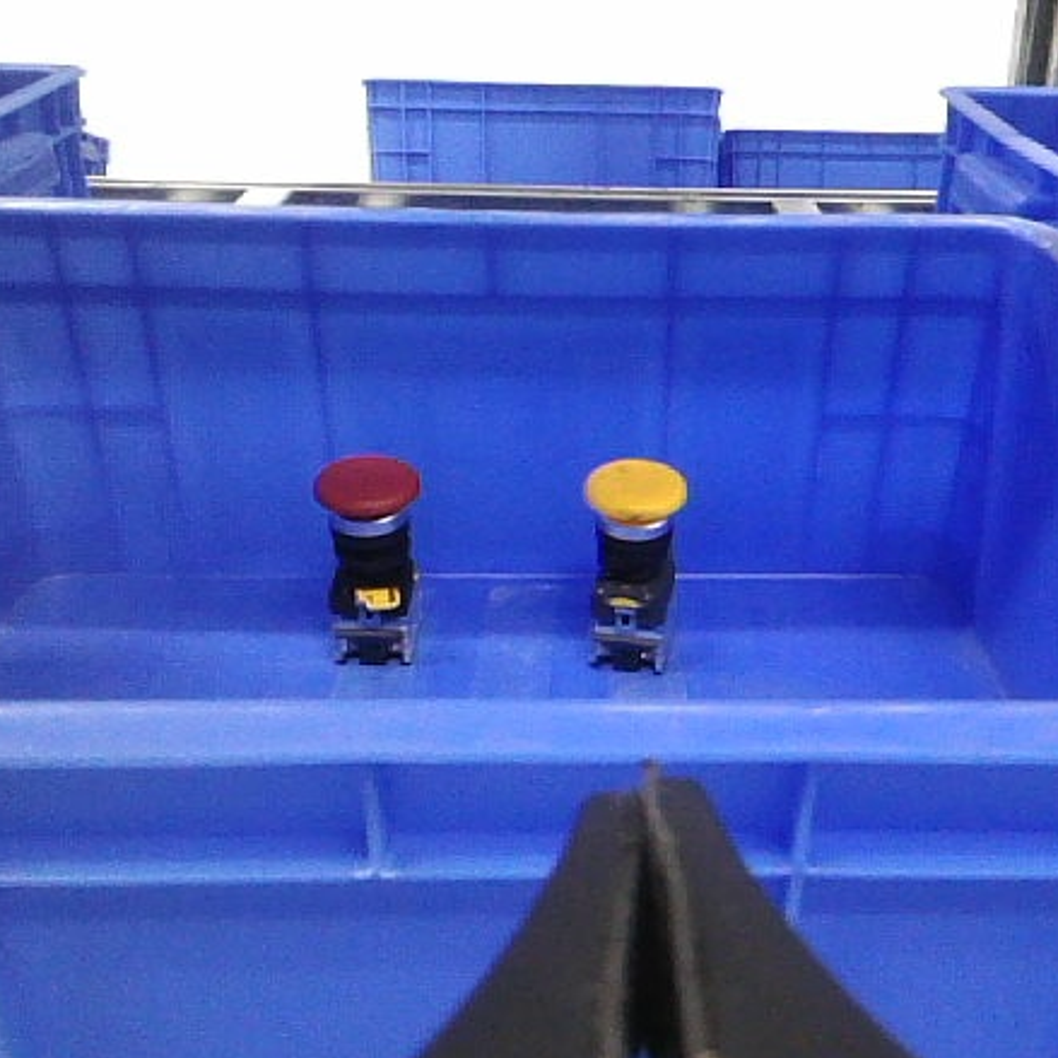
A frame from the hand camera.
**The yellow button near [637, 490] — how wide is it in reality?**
3.6 cm

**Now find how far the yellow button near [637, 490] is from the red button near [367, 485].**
9.4 cm

